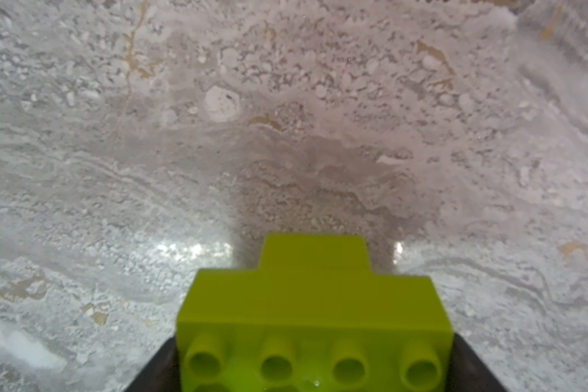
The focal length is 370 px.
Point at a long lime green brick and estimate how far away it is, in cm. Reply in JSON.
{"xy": [315, 344], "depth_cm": 8.5}
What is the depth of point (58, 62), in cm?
10.8
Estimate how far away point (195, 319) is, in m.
0.085
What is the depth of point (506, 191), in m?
0.117
